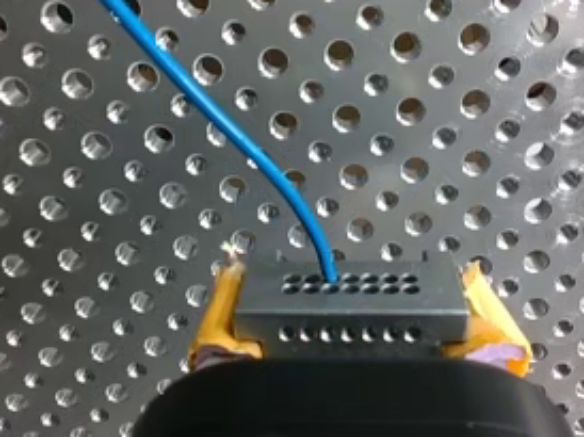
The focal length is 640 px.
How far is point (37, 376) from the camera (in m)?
0.25
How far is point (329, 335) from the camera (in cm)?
11.5
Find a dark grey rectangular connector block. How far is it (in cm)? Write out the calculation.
Location: (393, 312)
Endpoints: (237, 310), (467, 310)
Size in the image = 467 - 237 = 230 px
True size ~ 4.0 cm
Depth = focal length * true size / size in the image = 640 * 4.0 / 230 = 11.1 cm
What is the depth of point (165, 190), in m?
0.21
